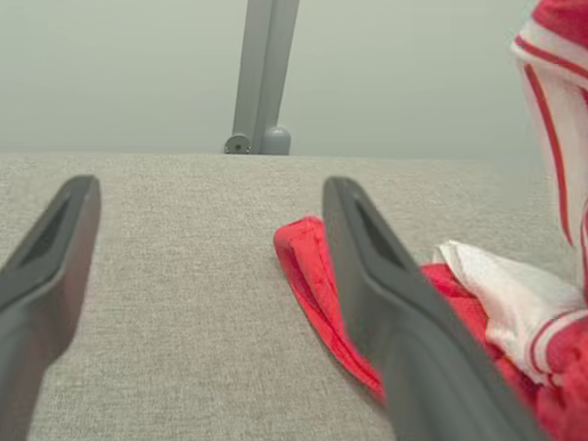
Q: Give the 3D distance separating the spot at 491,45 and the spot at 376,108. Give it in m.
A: I get 0.176 m.
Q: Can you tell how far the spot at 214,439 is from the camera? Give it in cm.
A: Somewhere near 22.5 cm.
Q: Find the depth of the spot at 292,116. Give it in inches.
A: Roughly 31.0 in from the viewpoint.
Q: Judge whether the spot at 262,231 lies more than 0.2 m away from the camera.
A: Yes
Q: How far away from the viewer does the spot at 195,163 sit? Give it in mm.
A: I'd say 426 mm.
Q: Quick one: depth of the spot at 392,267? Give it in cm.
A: 8.9 cm from the camera.
